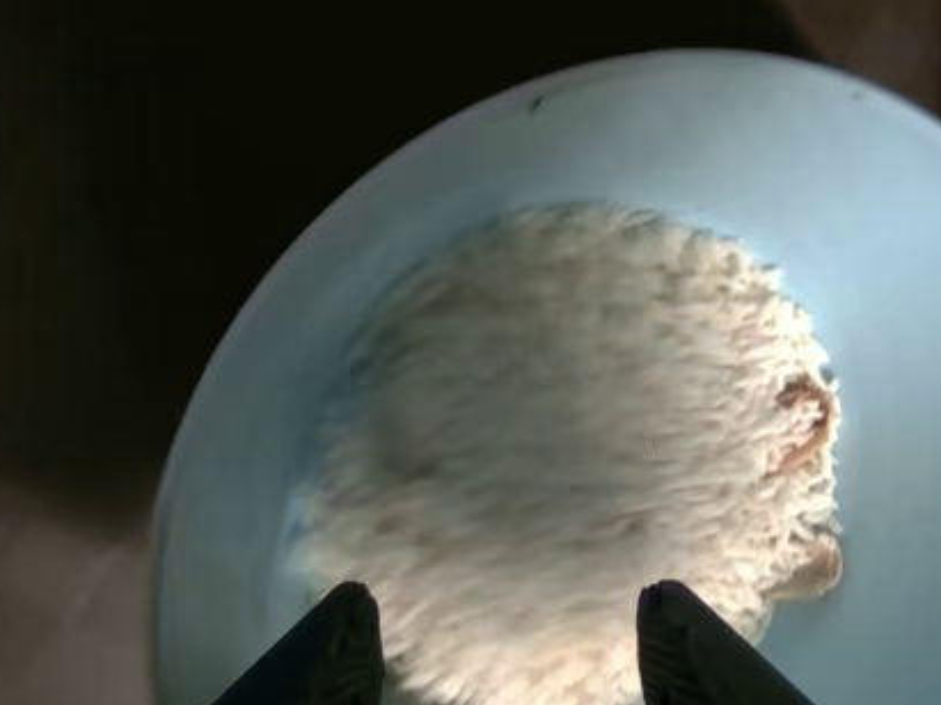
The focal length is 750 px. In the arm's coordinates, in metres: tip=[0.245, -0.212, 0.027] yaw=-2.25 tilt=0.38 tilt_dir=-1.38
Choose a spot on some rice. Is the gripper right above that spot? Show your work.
Rice: pixel (584, 429)
Where the gripper would land: (453, 534)
Gap right in the picture ≈ 0.022 m
Gap up in the picture ≈ 0.018 m
Picture right, in the arm's axes = (cos(yaw), sin(yaw)) = (cos(-2.25), sin(-2.25)) = (-0.628, -0.778)
Picture up, in the arm's axes = (-sin(yaw), cos(yaw)) = (0.778, -0.628)
Move = gap right × picture right + gap up × picture up = 0.022 × (-0.628, -0.778) + 0.018 × (0.778, -0.628) = (0.000, -0.028) m
Target = tip + move = (0.245, -0.212) + (0.000, -0.028) = (0.245, -0.240) m
Distance to move = √(0.000² + (-0.028)²) = 0.028 m
Lined up (within 0.02 m)? 0.028 ≥ 0.02, so no
